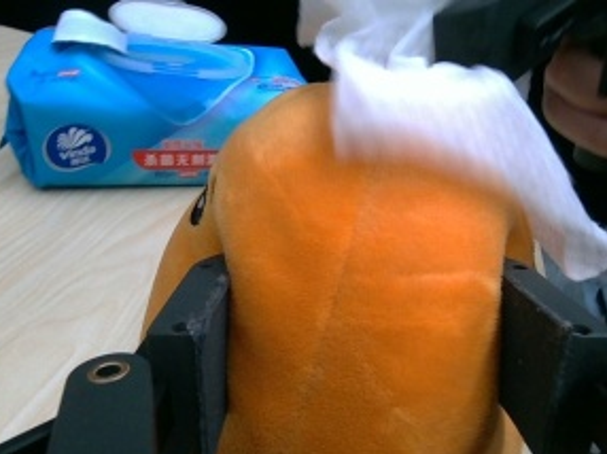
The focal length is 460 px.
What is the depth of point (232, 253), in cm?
8.6
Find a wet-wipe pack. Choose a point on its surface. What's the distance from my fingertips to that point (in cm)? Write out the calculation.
Where the fingertips would meet: at (355, 285), depth ≈ 11.4 cm
Wet-wipe pack: at (130, 100), depth ≈ 27.2 cm
Forward = object depth − fingertip depth = 27.2 − 11.4 = 15.8 cm
Right of the fingertips ≈ -12.0 cm
Down from the fingertips ≈ -9.9 cm
Distance = √(forward² + right² + down²) = √(15.8² + (-12.0)² + (-9.9)²) = 22.2 cm
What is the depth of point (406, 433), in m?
0.076
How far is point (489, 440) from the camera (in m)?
0.082
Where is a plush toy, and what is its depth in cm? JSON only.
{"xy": [363, 245], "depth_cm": 7.9}
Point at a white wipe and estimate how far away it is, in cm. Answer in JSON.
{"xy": [446, 111], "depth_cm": 8.3}
